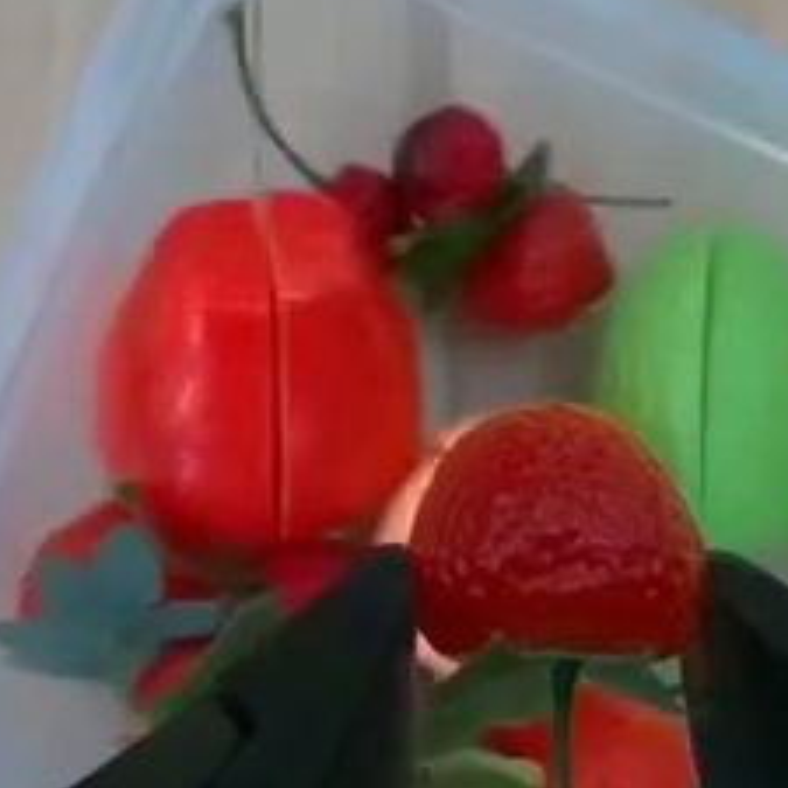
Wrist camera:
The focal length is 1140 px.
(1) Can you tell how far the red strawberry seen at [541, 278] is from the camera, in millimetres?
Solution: 225
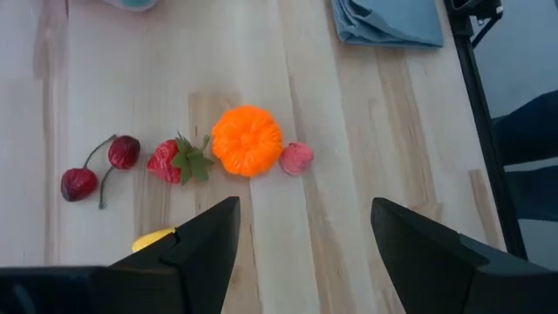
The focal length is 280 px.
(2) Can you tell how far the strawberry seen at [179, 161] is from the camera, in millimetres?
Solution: 190
